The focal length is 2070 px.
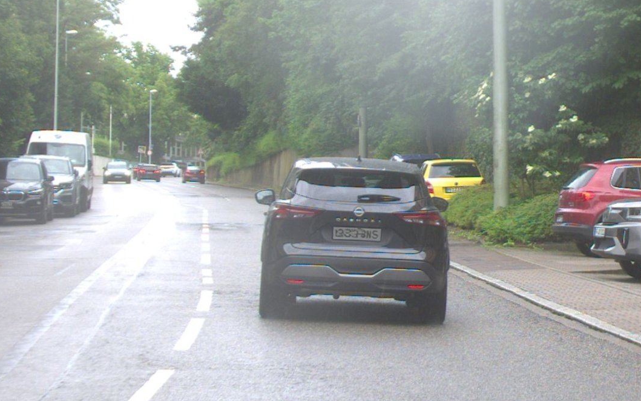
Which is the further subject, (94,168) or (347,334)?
(94,168)

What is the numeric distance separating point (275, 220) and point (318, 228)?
1.35ft

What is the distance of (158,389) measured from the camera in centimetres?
1376

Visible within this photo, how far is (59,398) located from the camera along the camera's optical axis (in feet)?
42.9

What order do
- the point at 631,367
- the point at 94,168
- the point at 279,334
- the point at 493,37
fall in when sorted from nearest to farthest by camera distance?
the point at 631,367 → the point at 279,334 → the point at 493,37 → the point at 94,168

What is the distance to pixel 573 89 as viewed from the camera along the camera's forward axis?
38904 millimetres

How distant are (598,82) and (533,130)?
1.57 meters

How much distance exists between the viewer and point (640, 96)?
4050cm

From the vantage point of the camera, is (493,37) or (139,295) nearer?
(139,295)

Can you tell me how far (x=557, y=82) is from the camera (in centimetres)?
3874

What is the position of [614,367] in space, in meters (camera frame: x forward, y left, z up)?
(15.96, -2.27, -1.28)

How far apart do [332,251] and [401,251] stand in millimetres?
637

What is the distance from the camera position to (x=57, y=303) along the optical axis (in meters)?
21.7

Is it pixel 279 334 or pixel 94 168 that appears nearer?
pixel 279 334

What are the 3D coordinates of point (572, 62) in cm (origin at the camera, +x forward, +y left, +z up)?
(3890, -473, 257)

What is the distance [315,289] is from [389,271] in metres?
0.70

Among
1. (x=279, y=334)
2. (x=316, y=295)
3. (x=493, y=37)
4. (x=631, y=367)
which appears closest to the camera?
(x=631, y=367)

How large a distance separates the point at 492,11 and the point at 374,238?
21619 mm

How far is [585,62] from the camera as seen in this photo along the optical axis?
38.7 metres

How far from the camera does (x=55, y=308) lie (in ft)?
68.1

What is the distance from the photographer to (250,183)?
751 inches

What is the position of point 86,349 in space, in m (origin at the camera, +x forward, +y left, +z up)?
(16.45, 1.85, -1.17)

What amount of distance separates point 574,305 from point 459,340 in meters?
4.54
